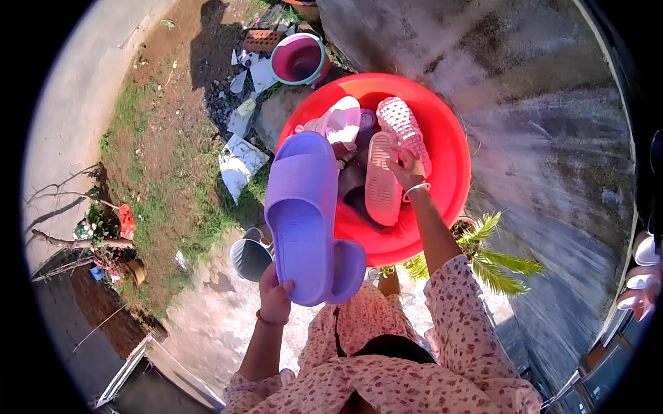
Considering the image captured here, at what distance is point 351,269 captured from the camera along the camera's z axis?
12.38 inches

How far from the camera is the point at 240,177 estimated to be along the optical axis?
45.22 inches

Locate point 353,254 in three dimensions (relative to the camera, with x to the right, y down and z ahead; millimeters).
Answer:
(11, 73, 323)

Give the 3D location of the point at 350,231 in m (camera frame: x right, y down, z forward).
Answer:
(0.012, 0.079, 0.680)

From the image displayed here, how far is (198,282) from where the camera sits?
1452 millimetres

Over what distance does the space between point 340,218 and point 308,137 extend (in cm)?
41.8

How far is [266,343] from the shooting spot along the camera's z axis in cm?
30.6

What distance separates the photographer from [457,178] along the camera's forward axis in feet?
1.59

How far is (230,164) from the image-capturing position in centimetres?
114.1

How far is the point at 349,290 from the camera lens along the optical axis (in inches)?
11.93

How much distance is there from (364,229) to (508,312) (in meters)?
1.88

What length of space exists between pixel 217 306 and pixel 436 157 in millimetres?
2008

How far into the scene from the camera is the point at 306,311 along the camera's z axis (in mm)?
1450

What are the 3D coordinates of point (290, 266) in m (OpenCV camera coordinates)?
(-0.087, 0.091, 0.313)

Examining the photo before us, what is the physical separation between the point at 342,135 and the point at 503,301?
1.94m

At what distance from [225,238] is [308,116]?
1.13 metres

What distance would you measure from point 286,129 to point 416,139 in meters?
0.38

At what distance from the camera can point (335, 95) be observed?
1.833 ft
